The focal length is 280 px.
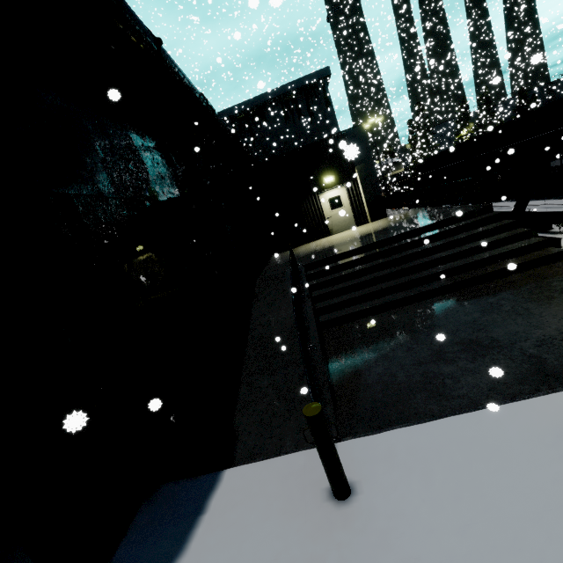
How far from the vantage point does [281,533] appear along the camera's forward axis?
3.07m

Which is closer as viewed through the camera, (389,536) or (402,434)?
(389,536)

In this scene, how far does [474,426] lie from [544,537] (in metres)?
1.23

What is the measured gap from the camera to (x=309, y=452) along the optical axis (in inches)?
156

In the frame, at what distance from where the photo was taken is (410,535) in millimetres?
2672

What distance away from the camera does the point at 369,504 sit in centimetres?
305

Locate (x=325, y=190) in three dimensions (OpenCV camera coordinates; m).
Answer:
(2.48, -5.08, 15.71)

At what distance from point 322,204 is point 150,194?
416 inches

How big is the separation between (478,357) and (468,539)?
2998mm

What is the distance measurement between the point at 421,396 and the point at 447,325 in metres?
2.29

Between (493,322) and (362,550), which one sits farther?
(493,322)

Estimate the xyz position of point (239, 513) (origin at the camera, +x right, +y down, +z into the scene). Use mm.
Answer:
(-512, 2842, 3451)

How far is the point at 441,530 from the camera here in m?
2.62

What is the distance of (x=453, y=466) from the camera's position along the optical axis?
123 inches

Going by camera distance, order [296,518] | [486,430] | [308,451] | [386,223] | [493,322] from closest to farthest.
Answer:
[296,518] < [486,430] < [308,451] < [493,322] < [386,223]

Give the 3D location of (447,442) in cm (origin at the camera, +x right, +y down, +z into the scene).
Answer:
(202, 196, 344)

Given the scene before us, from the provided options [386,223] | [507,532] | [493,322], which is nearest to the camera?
[507,532]

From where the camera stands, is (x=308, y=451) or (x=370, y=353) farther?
(x=370, y=353)

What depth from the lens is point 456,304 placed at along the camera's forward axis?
676 cm

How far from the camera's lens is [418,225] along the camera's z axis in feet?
32.6

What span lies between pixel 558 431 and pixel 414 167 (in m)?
28.4

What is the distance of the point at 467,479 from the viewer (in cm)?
295

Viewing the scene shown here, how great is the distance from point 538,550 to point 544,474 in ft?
2.48
